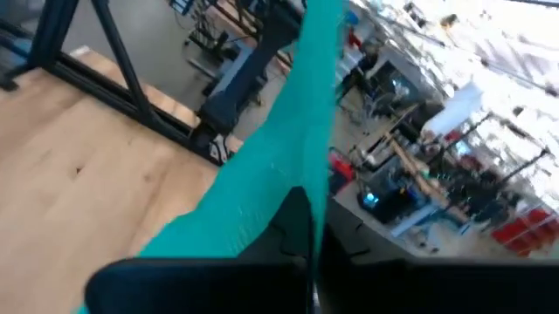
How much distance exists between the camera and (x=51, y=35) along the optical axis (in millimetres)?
543

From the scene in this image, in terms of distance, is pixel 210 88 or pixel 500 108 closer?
pixel 210 88

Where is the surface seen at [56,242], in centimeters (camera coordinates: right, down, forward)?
(-30.1, 12.0, 37.9)

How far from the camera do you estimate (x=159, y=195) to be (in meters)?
0.552

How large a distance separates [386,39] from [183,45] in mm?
3204

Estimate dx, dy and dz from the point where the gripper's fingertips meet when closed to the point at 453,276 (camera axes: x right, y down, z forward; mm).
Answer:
(11, -4, -75)

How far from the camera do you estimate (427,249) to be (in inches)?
144.20

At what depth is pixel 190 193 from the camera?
0.611 metres

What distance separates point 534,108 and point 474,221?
1799 millimetres

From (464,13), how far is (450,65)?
0.749 meters

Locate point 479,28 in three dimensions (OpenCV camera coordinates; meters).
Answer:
(2.909, -1.829, 4.030)

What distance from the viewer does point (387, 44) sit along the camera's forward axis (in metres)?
4.559

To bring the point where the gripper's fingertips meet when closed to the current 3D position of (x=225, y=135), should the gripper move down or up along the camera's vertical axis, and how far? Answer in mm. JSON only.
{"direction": "up", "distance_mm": 66}

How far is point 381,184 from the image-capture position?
3527 mm

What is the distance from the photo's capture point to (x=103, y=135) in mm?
563

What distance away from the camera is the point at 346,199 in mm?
3177

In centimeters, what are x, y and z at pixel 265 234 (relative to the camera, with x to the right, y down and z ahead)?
(-0.3, 1.9, 6.9)

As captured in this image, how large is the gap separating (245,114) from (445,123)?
2.748m

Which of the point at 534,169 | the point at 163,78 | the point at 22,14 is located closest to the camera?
the point at 22,14

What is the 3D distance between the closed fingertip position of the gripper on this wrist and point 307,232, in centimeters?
3.8

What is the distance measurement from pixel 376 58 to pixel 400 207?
259.0cm

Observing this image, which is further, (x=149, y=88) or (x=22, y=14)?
(x=22, y=14)

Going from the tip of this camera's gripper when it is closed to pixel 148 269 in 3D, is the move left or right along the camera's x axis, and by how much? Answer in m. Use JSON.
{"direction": "left", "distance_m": 0.026}

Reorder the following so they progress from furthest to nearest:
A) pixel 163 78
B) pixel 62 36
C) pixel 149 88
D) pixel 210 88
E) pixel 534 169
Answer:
pixel 534 169, pixel 210 88, pixel 163 78, pixel 149 88, pixel 62 36

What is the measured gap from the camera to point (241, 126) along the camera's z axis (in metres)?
2.824

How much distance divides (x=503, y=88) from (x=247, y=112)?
3.582 meters

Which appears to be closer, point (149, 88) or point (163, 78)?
point (149, 88)
